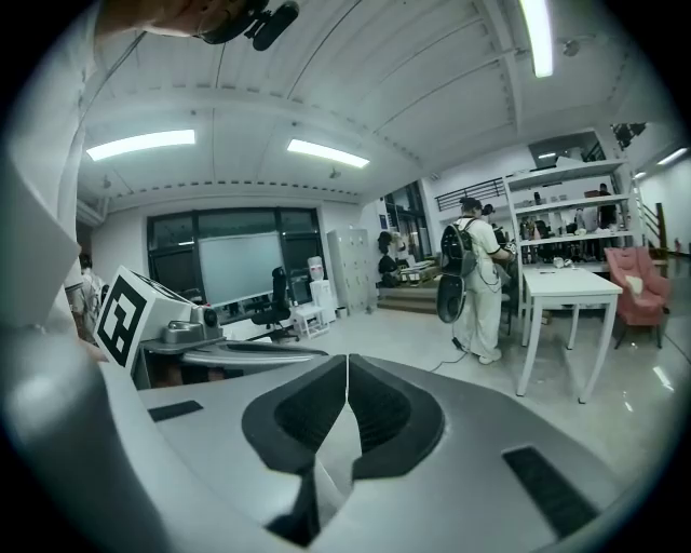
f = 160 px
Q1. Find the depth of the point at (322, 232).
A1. Roughly 377.1 centimetres.

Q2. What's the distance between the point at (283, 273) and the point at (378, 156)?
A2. My estimate is 262.6 centimetres.

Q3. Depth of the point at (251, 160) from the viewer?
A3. The point at (251, 160) sits about 198.1 centimetres away.

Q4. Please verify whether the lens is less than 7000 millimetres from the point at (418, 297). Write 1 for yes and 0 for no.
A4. 1

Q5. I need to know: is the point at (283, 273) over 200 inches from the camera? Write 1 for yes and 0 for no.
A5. 0

